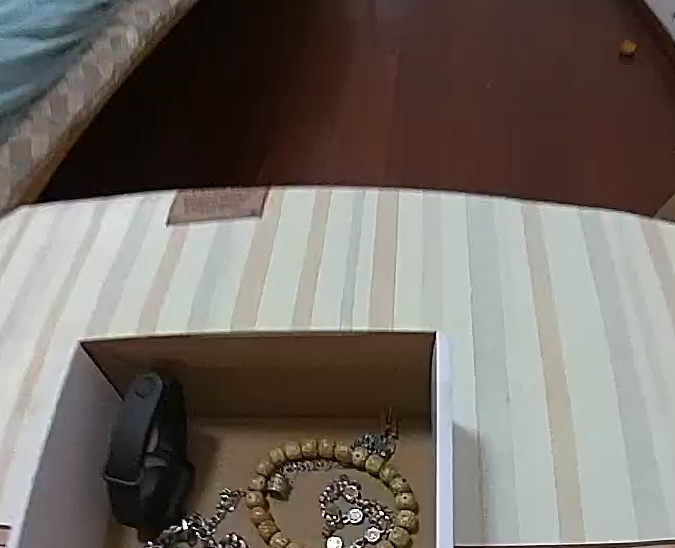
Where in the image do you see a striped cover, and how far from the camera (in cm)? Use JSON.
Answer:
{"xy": [591, 358], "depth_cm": 31.7}

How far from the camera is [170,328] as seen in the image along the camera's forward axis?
36.9cm

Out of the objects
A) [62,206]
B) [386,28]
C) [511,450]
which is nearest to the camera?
[511,450]

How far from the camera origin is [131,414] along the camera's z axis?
0.26 m

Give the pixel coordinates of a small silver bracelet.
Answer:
[355, 509]

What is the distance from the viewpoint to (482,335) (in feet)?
1.10

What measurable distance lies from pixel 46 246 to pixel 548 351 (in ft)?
1.24

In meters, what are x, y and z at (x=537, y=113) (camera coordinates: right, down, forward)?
(0.428, -0.380, 1.301)

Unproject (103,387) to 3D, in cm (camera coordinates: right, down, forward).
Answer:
(-12.0, 5.1, 29.3)

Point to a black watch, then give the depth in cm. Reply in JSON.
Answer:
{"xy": [148, 457], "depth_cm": 25.9}

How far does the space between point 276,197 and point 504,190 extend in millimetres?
766

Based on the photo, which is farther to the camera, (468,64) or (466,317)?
(468,64)

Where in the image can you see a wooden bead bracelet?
(293, 544)

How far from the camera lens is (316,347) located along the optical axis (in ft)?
0.88

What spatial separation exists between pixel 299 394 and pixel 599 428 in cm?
15.4

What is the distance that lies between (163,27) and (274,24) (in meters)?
0.93

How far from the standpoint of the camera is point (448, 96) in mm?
1373

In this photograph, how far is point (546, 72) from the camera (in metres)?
1.44

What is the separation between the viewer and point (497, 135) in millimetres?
1246

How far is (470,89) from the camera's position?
1.39 metres

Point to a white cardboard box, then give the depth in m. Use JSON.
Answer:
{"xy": [46, 524], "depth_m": 0.230}
